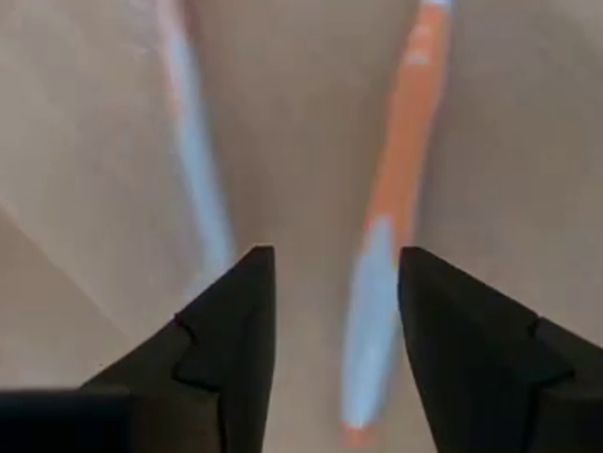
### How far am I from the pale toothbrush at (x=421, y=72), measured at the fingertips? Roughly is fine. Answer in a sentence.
The gap between the jaw tips and the pale toothbrush at (x=421, y=72) is about 2 inches.

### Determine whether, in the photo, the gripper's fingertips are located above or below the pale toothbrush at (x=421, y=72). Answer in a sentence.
In the photo, the gripper's fingertips are below the pale toothbrush at (x=421, y=72).

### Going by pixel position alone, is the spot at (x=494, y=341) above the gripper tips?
No.

